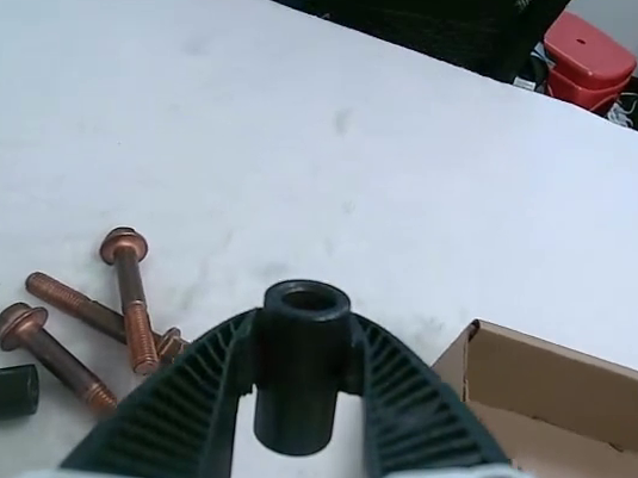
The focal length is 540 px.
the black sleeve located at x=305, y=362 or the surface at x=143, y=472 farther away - The black sleeve located at x=305, y=362
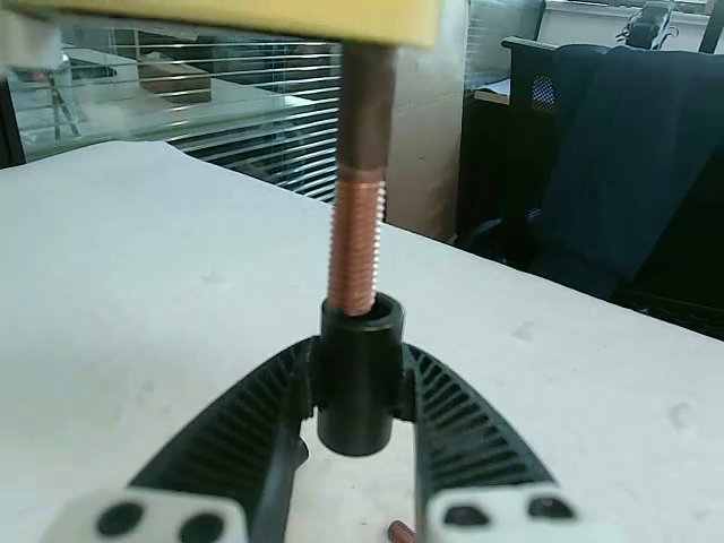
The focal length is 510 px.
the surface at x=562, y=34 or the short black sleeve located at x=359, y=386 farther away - The surface at x=562, y=34
